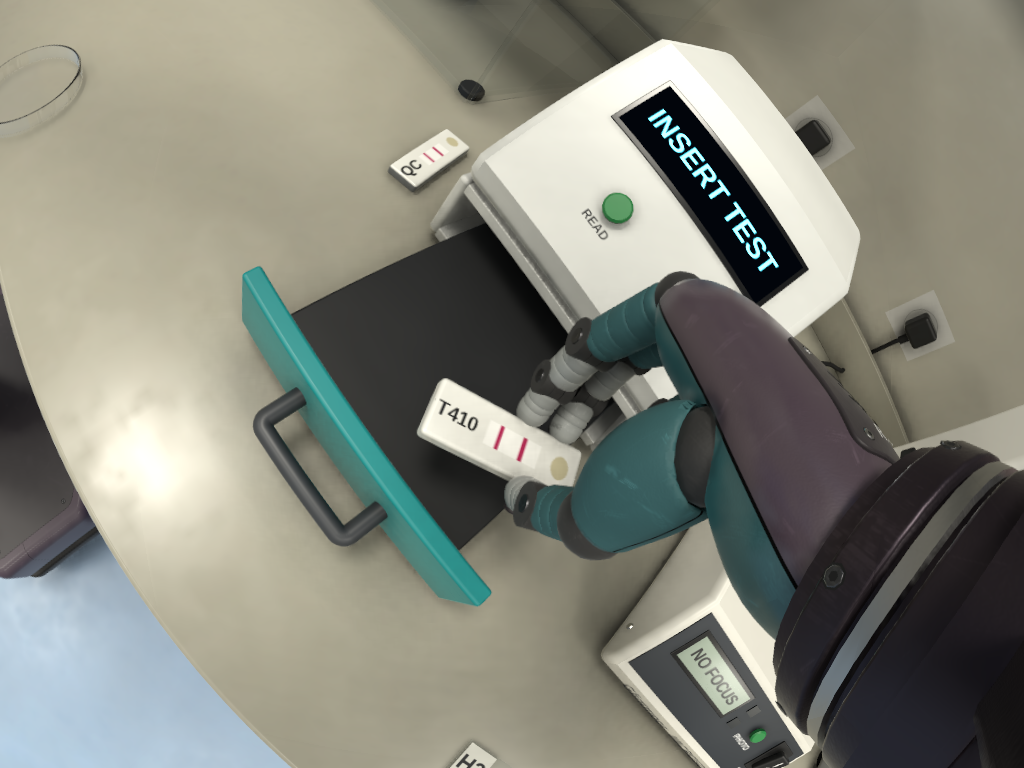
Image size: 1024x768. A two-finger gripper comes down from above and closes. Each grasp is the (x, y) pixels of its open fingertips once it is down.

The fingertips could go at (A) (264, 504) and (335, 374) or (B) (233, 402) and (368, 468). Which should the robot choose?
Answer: A

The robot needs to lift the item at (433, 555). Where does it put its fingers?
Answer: [[268, 504], [372, 430]]

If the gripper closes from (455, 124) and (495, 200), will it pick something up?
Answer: No

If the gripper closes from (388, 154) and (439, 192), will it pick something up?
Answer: Yes

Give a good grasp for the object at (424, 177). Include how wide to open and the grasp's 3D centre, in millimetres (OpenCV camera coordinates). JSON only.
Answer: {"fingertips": [[405, 142], [453, 182]], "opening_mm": 47, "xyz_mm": [-59, -159, 318]}

